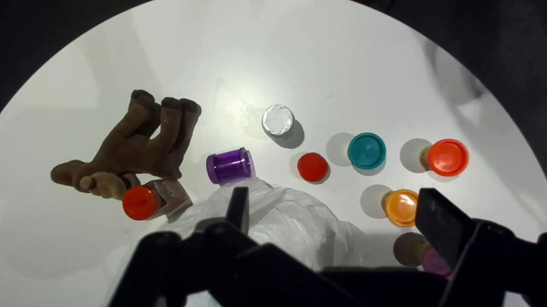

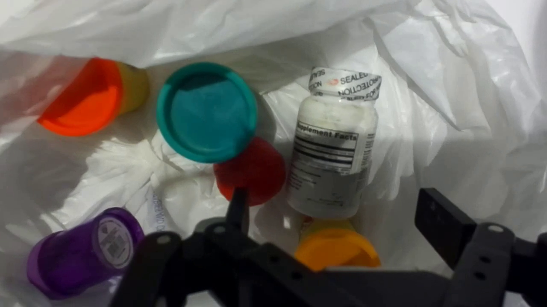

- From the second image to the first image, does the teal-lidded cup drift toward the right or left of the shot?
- Right
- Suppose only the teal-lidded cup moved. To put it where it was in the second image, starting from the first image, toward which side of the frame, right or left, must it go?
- Left
